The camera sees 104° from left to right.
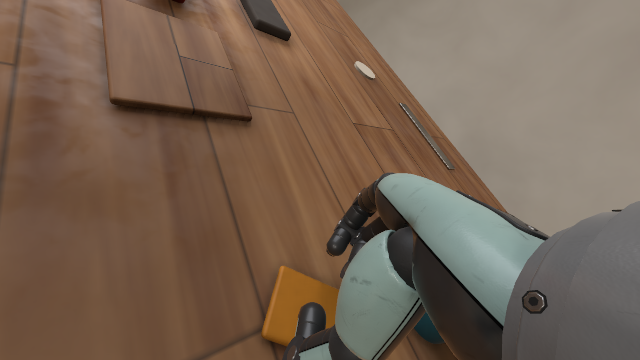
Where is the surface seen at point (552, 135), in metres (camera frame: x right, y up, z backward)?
(1.030, 0.197, -1.121)

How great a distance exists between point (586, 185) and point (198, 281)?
4.853 feet

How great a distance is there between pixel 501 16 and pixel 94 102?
167.0 centimetres

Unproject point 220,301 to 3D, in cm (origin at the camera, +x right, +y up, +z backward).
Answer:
(-6.3, -7.7, -16.1)

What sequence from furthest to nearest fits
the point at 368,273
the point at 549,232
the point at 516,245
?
the point at 549,232 > the point at 368,273 > the point at 516,245

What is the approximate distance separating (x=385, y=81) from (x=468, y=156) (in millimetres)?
956

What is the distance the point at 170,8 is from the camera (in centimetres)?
32.4

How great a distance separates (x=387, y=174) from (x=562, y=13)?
1.55 m

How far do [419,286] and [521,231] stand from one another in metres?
0.03

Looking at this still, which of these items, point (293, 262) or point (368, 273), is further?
point (293, 262)

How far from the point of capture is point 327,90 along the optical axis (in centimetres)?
43.8

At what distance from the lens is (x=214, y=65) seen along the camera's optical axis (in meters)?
0.29

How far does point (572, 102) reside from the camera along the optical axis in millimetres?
1071

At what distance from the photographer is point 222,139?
0.24 meters

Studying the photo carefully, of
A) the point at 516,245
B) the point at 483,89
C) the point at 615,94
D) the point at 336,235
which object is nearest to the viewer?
the point at 516,245

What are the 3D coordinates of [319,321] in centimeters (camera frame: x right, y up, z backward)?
(0.0, -7.4, -13.3)

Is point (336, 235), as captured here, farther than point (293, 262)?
No

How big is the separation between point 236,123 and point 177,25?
148 millimetres

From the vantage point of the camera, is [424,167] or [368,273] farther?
[424,167]

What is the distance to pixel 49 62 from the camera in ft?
0.63

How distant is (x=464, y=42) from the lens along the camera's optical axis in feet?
4.49

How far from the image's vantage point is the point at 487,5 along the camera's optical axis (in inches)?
50.60

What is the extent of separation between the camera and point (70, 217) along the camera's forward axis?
0.14 m
